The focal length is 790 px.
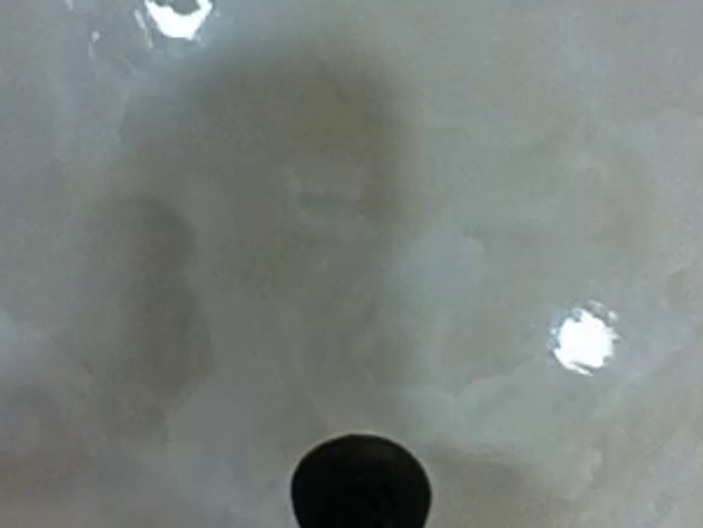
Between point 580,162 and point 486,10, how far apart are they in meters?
0.03

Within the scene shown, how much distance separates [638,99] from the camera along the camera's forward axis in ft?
0.47

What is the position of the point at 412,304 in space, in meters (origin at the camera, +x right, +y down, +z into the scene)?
(0.011, 0.007, 0.145)

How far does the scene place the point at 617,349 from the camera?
0.507 feet

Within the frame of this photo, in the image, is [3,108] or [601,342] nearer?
[3,108]

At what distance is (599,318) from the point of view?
0.15 meters

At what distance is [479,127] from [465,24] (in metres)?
0.02

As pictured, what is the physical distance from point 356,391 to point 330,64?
0.06m

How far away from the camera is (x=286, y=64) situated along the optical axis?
0.434 ft

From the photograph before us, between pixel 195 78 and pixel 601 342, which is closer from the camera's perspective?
pixel 195 78

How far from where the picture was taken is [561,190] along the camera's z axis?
14.5 centimetres

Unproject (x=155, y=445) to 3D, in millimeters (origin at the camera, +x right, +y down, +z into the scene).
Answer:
(-37, 34, 144)

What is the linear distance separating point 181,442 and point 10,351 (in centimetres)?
3.6

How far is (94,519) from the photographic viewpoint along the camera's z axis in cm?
14.6

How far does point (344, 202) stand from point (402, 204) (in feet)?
0.03

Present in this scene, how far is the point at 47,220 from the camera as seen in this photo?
0.13m

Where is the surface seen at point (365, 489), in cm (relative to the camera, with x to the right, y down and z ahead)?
(0.2, 2.6, 8.8)

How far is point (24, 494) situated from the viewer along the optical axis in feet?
0.47

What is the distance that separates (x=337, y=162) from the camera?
13.8 cm

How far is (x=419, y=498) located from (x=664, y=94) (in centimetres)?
9.6
